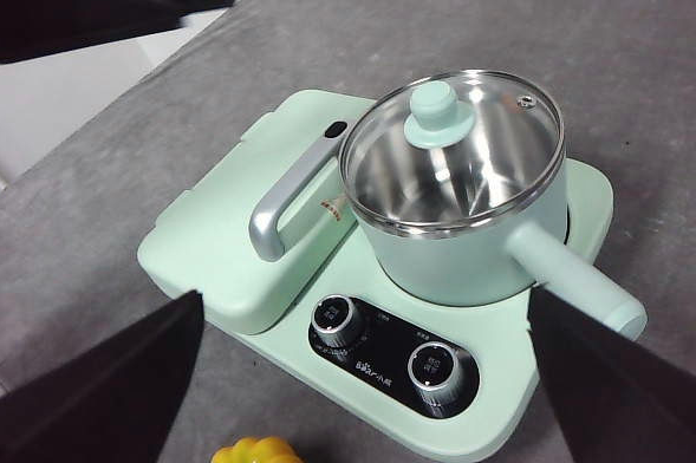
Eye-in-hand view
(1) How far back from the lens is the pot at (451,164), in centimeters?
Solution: Roughly 35.2 cm.
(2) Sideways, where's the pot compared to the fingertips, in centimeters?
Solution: Right: 5.7 cm.
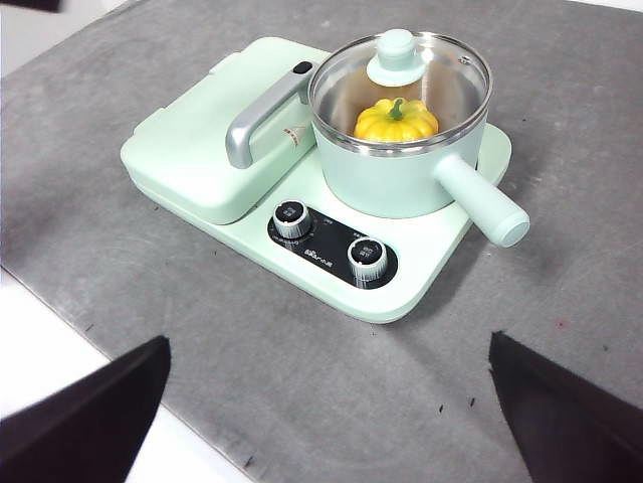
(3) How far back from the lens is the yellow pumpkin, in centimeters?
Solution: Roughly 42.3 cm.
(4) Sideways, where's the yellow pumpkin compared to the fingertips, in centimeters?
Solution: Right: 6.4 cm.
